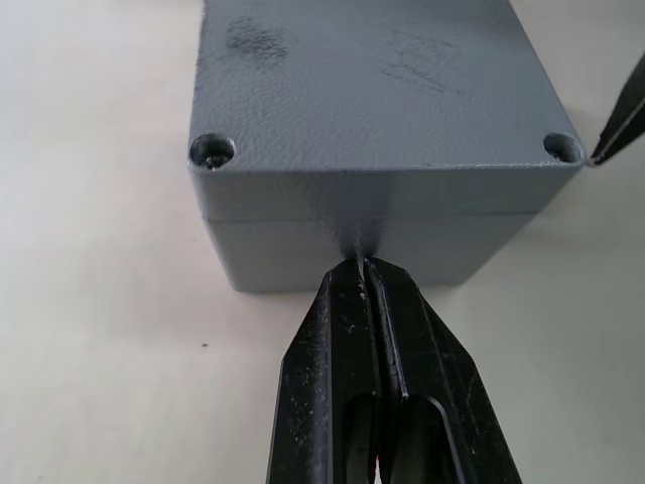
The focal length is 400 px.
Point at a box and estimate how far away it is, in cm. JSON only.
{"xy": [383, 247], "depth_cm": 9.1}
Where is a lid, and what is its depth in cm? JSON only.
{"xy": [373, 91], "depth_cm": 7.9}
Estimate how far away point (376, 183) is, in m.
0.073
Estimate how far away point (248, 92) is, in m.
0.077
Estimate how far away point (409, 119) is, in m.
0.076
